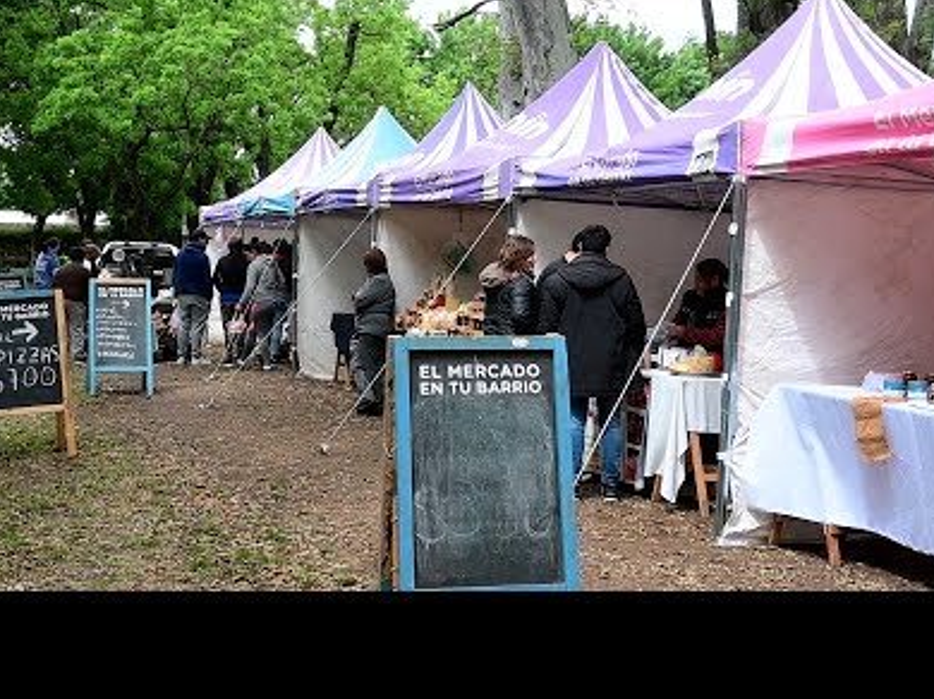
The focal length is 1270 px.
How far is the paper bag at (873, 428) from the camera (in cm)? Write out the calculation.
Endpoints: (868, 395), (873, 462)
True span: about 34.2 cm
Span in the image = sqrt((873 - 868)^2 + (462 - 395)^2) = 67 px
Distance from the camera = focal length * true span / span in the image = 1270 * 34.2 / 67 = 648.3 cm
